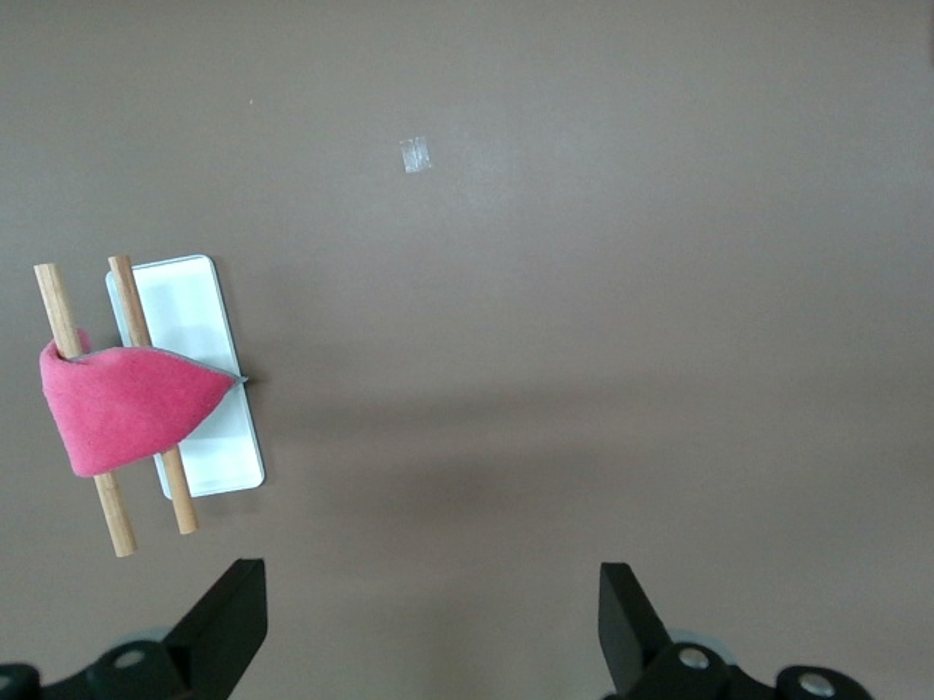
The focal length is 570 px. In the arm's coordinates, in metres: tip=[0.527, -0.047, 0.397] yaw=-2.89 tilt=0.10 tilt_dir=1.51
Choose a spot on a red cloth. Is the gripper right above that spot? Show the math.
Red cloth: at (124, 404)
Going straight down, the gripper lands at: (474, 343)
Gap right in the image ≈ -0.274 m
Gap up in the image ≈ -0.025 m
Image right, in the arm's axes = (cos(yaw), sin(yaw)) = (cos(-2.89), sin(-2.89)) = (-0.969, -0.249)
Image up, in the arm's axes = (-sin(yaw), cos(yaw)) = (0.249, -0.969)
Move = gap right × image right + gap up × image up = -0.274 × (-0.969, -0.249) + (-0.025) × (0.249, -0.969) = (0.259, 0.092) m
Target = tip + move = (0.527, -0.047) + (0.259, 0.092) = (0.786, 0.045) m
Distance to move = √(0.259² + 0.092²) = 0.275 m
Lined up (within 0.02 m)? 0.275 ≥ 0.02, so no
